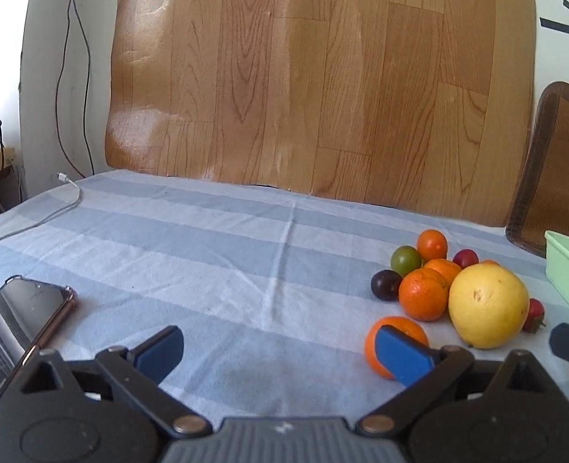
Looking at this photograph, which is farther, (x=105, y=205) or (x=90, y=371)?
(x=105, y=205)

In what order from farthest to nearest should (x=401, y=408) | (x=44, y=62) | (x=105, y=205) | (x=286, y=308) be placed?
1. (x=44, y=62)
2. (x=105, y=205)
3. (x=286, y=308)
4. (x=401, y=408)

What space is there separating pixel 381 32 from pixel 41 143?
65.6cm

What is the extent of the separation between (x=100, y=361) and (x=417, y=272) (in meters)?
0.206

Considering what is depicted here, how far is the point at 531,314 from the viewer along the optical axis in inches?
7.89

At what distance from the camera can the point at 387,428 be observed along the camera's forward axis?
0.181ft

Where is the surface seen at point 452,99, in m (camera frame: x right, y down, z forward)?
(0.264, -0.214, 0.424)

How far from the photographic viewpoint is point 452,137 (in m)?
0.449

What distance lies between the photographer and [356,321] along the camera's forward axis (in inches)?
8.36

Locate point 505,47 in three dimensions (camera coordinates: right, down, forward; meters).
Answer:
(0.357, -0.310, 0.360)

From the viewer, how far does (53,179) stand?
53.7 cm

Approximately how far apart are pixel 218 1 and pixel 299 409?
22.45 inches

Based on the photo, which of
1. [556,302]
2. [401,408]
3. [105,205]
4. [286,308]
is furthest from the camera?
[105,205]

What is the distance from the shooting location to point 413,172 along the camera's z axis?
48.4cm

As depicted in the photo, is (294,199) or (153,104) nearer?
(294,199)

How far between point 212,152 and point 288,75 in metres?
0.182

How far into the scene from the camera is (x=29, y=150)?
0.462 m

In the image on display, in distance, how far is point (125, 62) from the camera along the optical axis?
49.8cm

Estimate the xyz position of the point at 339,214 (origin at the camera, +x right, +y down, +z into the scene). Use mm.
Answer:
(73, -23, 422)

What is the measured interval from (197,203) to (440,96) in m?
0.401

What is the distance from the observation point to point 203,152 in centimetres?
52.8

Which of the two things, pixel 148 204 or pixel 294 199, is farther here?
pixel 294 199

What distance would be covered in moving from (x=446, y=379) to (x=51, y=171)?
71.9 cm
